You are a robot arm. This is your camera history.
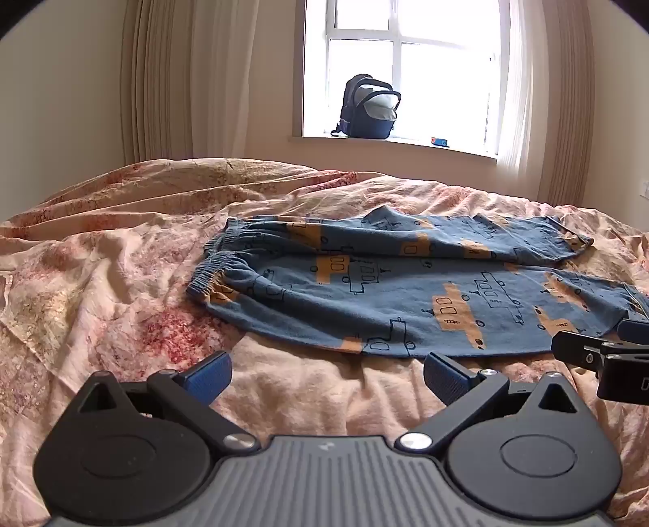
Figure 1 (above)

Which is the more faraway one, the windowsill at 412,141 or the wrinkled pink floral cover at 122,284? the windowsill
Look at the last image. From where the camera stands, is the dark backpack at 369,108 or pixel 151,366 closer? pixel 151,366
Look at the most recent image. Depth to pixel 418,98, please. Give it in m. 2.07 m
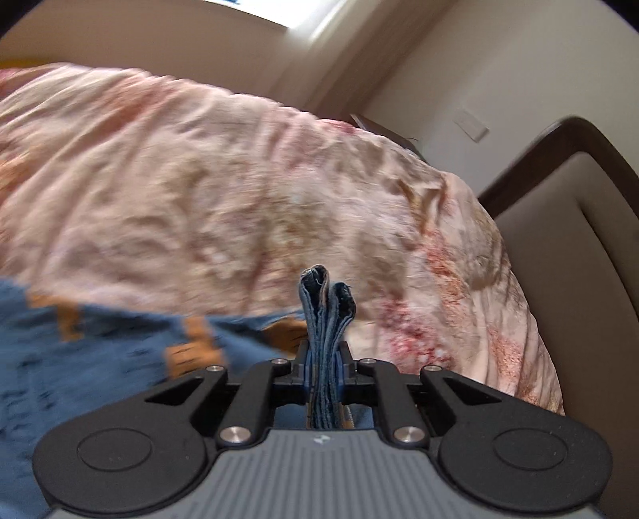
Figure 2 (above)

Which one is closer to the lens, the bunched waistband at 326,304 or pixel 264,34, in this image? the bunched waistband at 326,304
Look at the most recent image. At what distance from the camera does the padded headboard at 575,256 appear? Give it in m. 0.59 m
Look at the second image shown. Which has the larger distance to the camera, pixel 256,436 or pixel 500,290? pixel 500,290
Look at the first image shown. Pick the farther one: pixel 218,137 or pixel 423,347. pixel 218,137
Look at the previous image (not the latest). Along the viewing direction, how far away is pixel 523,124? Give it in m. 1.33 m
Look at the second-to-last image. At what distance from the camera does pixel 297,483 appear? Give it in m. 0.05 m
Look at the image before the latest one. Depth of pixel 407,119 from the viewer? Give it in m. 2.15 m
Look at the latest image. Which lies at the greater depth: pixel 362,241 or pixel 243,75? pixel 243,75
